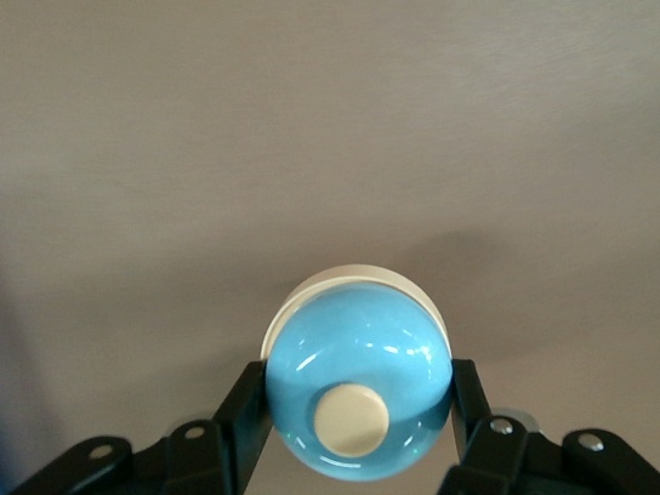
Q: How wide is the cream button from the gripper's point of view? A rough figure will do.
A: 2 cm
